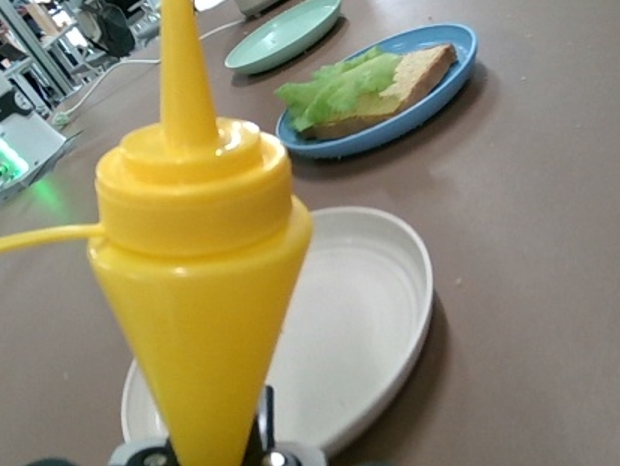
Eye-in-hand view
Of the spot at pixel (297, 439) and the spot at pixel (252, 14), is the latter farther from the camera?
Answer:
yes
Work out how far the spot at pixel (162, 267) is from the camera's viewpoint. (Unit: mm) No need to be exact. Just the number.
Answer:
99
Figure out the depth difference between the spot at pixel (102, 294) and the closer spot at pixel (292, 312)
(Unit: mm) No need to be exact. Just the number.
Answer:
160
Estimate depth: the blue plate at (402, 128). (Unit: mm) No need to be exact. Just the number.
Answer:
464
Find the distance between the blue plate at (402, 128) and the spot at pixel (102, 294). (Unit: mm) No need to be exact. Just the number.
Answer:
305
